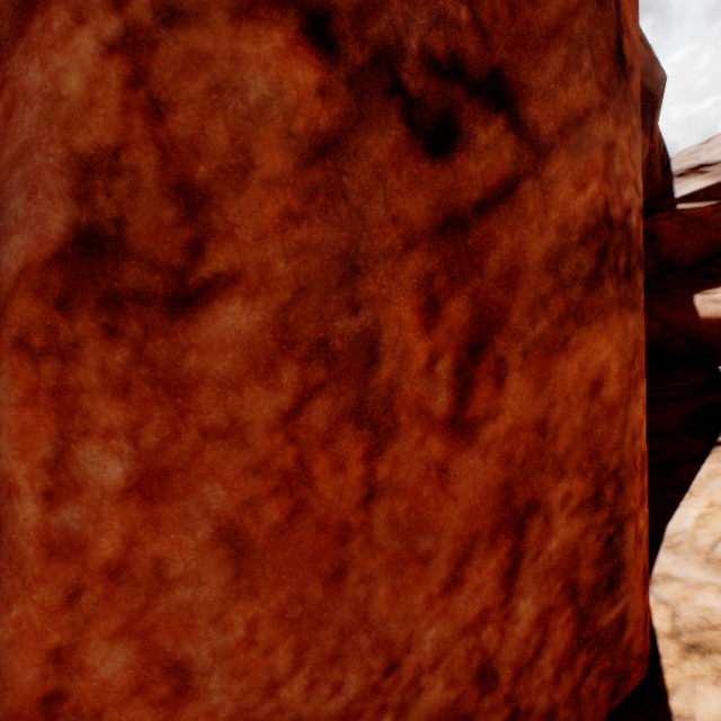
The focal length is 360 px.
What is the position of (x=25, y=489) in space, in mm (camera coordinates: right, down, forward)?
(-1337, 515, 1438)

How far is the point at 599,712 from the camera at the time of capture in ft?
7.96

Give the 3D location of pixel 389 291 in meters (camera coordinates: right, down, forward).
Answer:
(0.13, -0.30, 1.58)

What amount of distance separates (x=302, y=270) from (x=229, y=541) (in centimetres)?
117

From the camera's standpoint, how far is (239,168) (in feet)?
4.43

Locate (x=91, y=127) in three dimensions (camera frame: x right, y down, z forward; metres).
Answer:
(-0.99, -0.86, 1.33)

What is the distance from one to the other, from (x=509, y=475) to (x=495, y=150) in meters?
1.61

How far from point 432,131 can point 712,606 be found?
12.7 feet

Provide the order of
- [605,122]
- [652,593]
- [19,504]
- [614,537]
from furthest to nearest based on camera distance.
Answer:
[652,593], [614,537], [605,122], [19,504]

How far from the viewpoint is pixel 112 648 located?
152cm

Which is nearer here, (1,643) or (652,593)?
(1,643)

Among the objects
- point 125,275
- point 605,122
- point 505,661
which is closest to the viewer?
point 125,275

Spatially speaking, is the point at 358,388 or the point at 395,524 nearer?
the point at 358,388

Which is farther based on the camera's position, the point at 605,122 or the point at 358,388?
the point at 605,122

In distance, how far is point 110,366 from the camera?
4.54 ft

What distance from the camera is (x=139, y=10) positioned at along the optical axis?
1288mm

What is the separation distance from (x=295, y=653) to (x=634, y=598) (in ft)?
7.35

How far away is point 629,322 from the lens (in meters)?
2.21

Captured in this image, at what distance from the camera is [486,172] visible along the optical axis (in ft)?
5.40

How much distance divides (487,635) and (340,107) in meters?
2.73

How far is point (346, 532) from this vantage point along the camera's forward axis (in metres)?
1.67

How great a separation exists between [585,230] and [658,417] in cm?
596

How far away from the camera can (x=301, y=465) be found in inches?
61.6
